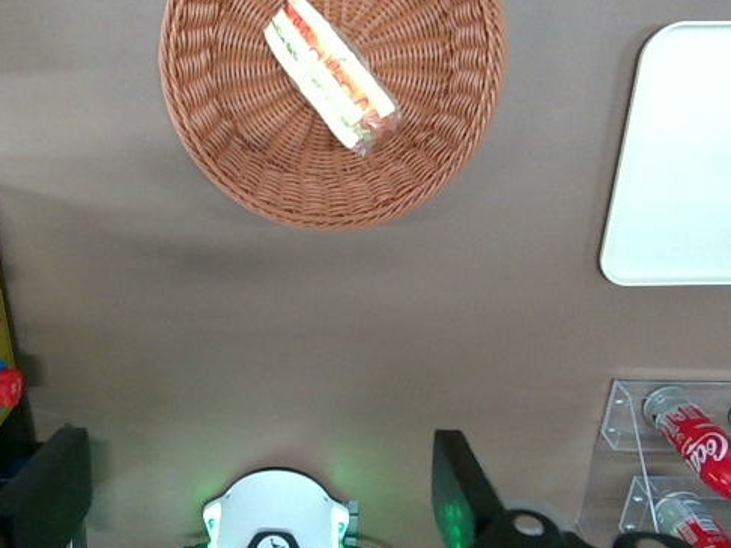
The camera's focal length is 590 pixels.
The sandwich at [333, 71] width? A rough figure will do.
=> 2 in
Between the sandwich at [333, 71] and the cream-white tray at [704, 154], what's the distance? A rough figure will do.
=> 16 in
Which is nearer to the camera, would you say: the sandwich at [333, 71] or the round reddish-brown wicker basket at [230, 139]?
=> the sandwich
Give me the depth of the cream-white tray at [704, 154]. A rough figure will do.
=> 23 in
